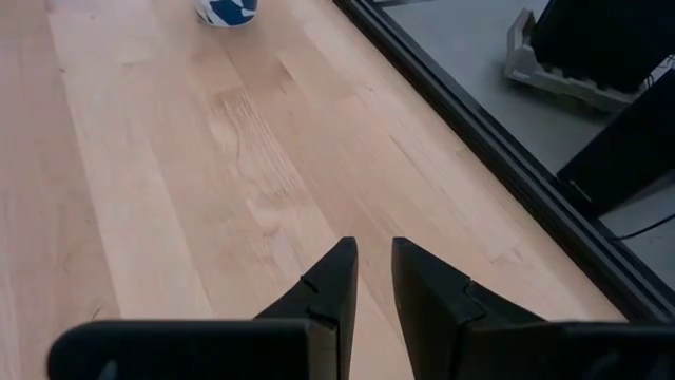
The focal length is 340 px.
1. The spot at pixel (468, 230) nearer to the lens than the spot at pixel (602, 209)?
Yes
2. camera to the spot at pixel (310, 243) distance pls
24.0 centimetres
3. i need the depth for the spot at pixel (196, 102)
29.5 centimetres
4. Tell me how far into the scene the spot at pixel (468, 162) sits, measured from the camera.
30.5 centimetres
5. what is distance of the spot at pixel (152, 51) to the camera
32.4 centimetres
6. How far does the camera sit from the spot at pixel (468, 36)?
202.7 centimetres
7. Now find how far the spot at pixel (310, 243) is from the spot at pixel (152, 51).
24.9 centimetres
